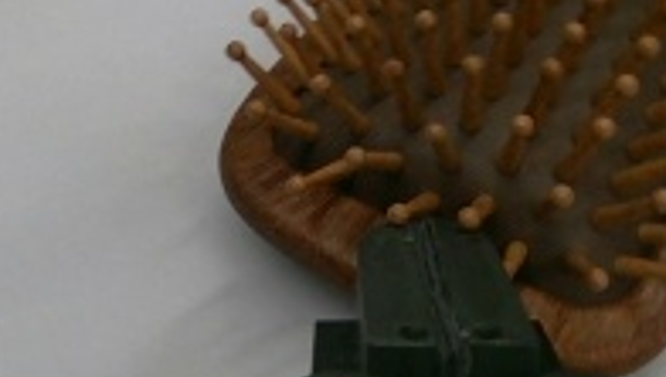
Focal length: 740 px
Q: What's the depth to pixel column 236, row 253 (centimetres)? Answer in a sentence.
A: Pixel column 236, row 253 appears at a camera distance of 13.4 cm.
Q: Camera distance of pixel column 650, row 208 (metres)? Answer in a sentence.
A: From the lens, pixel column 650, row 208 is about 0.097 m away.
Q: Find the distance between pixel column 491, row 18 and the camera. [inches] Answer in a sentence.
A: Looking through the camera, pixel column 491, row 18 is about 4.7 in away.
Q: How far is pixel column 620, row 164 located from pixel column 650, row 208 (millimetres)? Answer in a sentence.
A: Measured in 3D, the distance from pixel column 620, row 164 to pixel column 650, row 208 is 10 mm.
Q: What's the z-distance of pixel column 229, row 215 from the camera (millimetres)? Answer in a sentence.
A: The camera sees pixel column 229, row 215 at a depth of 139 mm.
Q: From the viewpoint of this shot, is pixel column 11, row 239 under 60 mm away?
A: no
